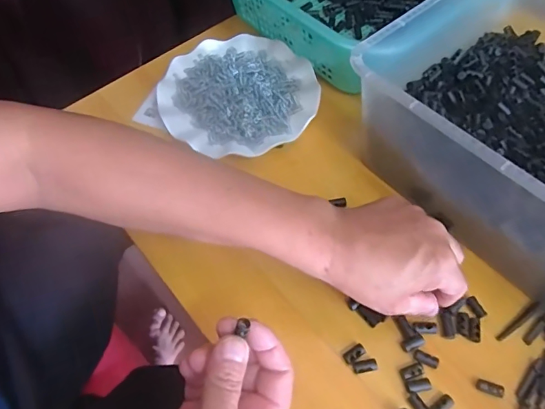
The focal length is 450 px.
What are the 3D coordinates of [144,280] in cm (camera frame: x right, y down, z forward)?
(-24.2, 14.1, 85.4)

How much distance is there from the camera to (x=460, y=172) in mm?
424

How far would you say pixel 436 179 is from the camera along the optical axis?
0.434 meters

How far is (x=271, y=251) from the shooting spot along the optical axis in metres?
0.337

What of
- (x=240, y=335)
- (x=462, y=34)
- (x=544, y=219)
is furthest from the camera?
(x=462, y=34)

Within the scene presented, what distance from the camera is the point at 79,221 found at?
1.704 feet

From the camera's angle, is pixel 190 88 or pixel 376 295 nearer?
pixel 376 295

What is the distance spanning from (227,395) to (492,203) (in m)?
0.289

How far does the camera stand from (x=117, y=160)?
0.315 m

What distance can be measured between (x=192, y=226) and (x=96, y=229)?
235mm

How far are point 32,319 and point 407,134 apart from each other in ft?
1.366

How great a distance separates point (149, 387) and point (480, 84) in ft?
1.556

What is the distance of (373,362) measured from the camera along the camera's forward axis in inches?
15.16

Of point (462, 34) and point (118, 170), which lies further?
point (462, 34)

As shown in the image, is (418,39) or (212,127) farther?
(212,127)

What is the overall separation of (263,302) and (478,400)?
0.599 feet

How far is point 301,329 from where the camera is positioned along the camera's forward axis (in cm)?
40.0

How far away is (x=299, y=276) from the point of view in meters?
0.418

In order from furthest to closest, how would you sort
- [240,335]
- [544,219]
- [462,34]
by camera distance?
[462,34] → [544,219] → [240,335]

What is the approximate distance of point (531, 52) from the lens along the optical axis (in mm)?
507

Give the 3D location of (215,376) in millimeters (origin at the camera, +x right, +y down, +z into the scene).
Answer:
(-36, 105, 288)

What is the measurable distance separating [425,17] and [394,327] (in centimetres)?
29.3

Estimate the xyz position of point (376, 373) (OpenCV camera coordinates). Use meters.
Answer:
(0.082, 0.133, 0.383)
